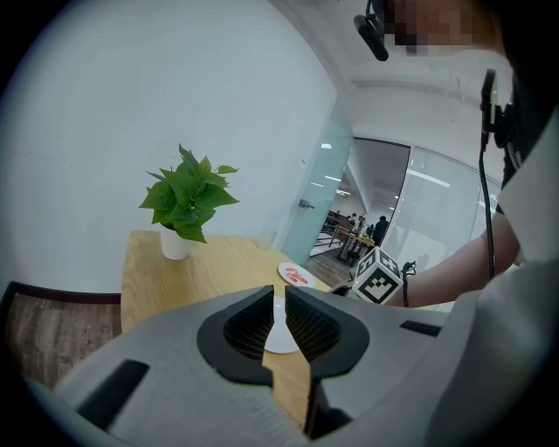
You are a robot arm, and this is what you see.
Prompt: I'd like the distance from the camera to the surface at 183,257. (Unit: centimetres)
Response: 32.7 centimetres

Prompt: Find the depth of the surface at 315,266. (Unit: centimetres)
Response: 244.7 centimetres

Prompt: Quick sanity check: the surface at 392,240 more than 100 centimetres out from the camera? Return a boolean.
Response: true

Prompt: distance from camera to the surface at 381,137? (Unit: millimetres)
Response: 1470 millimetres

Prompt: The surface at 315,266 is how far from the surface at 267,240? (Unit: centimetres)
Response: 214.0 centimetres

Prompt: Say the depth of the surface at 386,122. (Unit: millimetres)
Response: 1401 millimetres

